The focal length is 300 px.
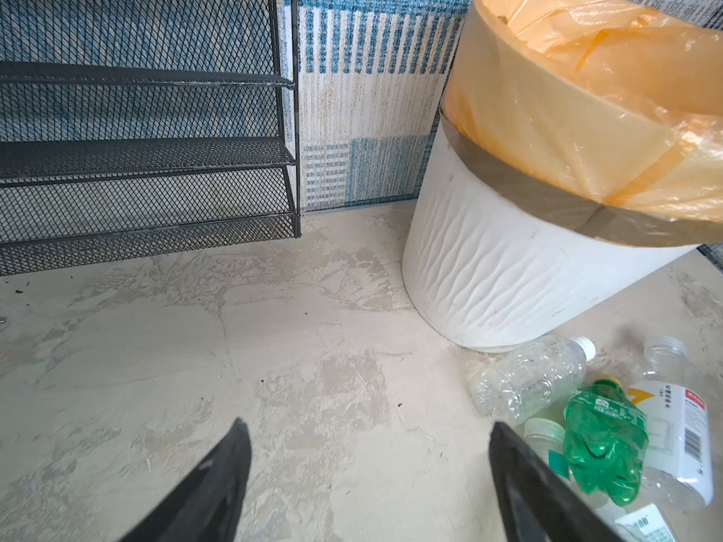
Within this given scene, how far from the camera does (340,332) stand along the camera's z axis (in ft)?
1.269

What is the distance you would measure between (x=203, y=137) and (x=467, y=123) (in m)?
0.307

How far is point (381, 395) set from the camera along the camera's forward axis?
0.352 meters

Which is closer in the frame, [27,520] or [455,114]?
[455,114]

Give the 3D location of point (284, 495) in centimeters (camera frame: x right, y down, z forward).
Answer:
(-7.1, 19.6, 29.4)

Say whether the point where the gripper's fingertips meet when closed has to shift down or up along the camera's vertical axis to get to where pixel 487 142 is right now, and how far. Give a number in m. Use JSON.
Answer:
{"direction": "up", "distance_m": 0.133}

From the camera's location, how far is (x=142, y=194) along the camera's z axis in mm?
397

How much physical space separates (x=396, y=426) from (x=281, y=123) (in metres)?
0.353

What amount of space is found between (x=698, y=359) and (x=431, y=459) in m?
0.440

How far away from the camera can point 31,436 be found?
0.967 feet

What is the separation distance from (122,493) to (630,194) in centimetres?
44.3

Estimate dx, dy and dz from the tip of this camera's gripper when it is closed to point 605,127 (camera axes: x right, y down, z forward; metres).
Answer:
(0.126, -0.119, 0.058)

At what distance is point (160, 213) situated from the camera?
426 mm

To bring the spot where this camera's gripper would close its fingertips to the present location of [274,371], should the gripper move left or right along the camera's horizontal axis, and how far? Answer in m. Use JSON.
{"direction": "left", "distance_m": 0.100}

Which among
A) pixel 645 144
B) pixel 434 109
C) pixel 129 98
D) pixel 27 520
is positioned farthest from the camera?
pixel 434 109

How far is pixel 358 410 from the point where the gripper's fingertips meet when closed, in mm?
263

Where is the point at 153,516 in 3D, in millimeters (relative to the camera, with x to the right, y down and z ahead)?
(-42, 46, 64)

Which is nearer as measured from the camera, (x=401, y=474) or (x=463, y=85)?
(x=463, y=85)

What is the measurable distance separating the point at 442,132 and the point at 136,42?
30.1cm

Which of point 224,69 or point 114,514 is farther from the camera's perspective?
point 224,69

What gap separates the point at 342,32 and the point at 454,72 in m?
0.168

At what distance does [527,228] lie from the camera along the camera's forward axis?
0.729ft

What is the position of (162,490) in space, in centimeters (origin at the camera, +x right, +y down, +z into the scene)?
(-17.8, 18.5, 28.6)

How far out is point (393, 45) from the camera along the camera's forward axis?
1.175 ft

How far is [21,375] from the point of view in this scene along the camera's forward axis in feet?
1.052

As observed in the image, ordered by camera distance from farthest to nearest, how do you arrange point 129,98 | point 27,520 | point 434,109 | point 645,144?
point 434,109
point 129,98
point 27,520
point 645,144

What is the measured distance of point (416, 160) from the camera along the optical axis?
0.504 meters
